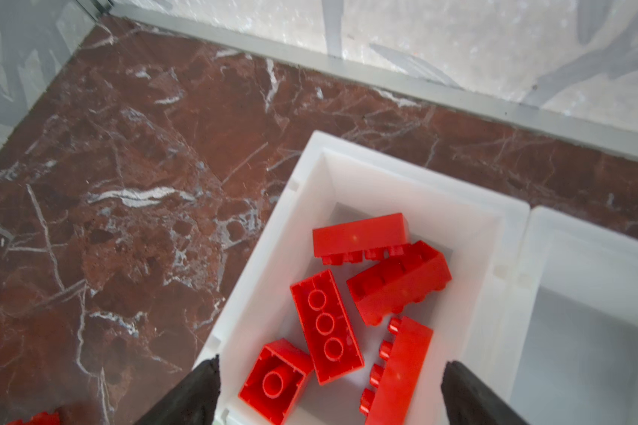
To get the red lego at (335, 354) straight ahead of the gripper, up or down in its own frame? Down.
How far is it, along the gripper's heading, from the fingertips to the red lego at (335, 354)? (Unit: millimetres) 51 mm.
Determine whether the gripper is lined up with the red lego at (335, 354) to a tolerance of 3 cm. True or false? False.
